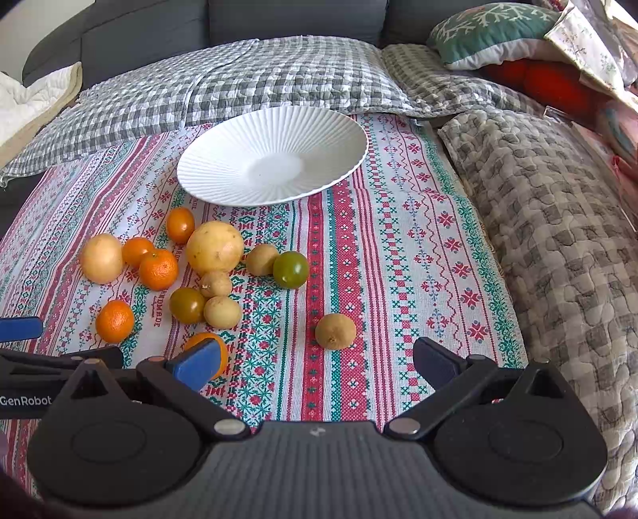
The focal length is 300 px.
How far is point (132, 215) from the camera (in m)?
0.301
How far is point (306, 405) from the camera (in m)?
0.179
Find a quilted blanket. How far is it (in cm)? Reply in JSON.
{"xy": [558, 239], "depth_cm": 19.3}
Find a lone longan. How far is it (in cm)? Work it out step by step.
Location: (336, 330)
Endpoints: (314, 331), (356, 331)
Span in pixels = 356 - 314 = 42 px
Actual span ≈ 2.9 cm
Distance from the camera = focal length × actual span / span in pixels = 300 × 2.9 / 42 = 20.7 cm
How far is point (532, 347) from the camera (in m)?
0.193
